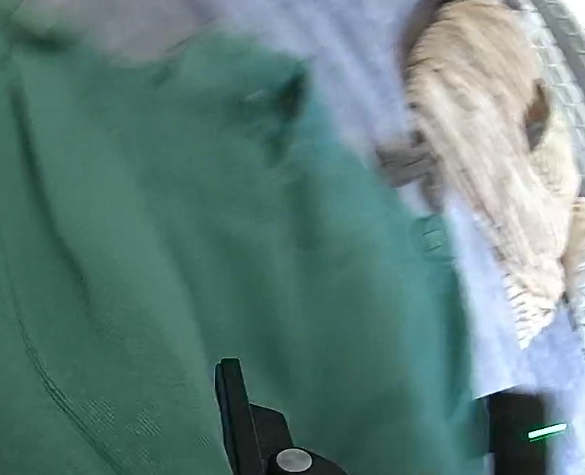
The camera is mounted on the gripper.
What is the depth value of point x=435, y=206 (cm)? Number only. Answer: 53.8
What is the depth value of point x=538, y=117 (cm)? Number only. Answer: 64.5
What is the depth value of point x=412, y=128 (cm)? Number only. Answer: 55.6
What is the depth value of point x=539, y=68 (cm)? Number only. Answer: 64.8
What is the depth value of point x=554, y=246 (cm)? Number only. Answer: 69.8
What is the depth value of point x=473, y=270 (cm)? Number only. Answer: 58.5
